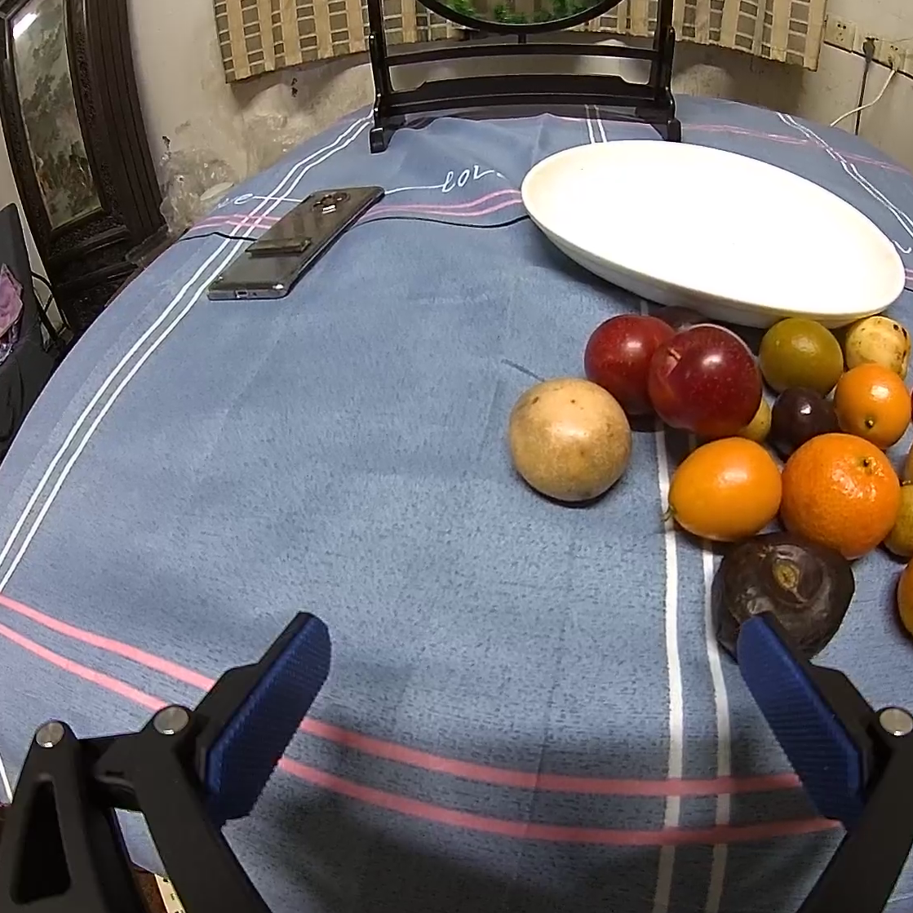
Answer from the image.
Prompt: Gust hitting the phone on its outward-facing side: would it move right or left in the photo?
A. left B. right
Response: B

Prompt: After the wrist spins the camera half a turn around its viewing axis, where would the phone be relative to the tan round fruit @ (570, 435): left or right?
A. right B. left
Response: A

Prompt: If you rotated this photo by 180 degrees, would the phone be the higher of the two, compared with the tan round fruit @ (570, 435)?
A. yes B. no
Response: B

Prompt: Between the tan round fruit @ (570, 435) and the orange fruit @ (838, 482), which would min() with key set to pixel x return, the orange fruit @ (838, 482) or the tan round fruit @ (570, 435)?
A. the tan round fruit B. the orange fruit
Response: A

